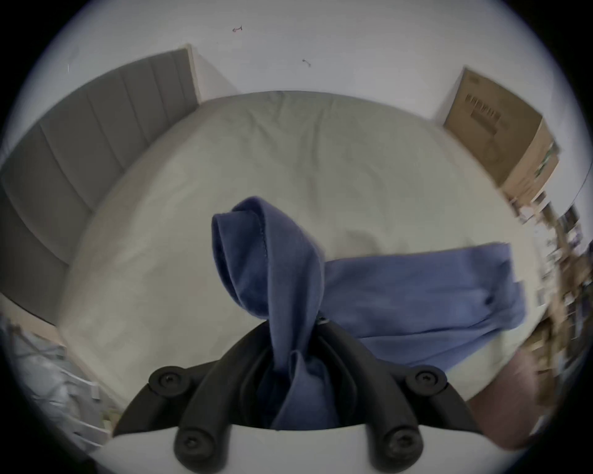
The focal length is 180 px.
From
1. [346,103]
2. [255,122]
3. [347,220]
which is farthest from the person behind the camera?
[346,103]

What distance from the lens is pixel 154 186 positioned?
284 mm

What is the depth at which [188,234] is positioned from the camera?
223 millimetres

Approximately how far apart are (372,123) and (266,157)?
1.277 ft

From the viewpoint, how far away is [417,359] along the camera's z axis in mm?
133

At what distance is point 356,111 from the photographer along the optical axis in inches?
19.68

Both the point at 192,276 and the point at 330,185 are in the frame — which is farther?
the point at 330,185

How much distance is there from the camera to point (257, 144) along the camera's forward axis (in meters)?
0.34

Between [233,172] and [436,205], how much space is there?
0.40 metres

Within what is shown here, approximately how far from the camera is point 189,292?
0.18 meters

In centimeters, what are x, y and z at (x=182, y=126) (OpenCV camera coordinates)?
(-41.2, -39.9, 45.9)

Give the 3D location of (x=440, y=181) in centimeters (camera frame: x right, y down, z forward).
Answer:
(34.8, -13.7, 31.8)

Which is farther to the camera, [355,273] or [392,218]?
[392,218]

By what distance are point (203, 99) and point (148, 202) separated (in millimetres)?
857

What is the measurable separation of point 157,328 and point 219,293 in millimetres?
102

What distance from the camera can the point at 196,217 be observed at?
24.0 centimetres

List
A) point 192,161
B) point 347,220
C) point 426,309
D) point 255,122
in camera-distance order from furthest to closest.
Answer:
point 255,122 > point 192,161 > point 347,220 > point 426,309

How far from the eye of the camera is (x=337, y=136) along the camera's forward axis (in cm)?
37.1

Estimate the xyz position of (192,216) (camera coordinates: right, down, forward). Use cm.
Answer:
(-16.2, -3.3, 24.1)

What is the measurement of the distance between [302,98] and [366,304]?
738mm

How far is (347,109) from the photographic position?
0.50 metres

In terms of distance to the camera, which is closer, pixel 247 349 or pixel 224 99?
pixel 247 349

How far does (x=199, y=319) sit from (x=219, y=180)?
0.23 meters
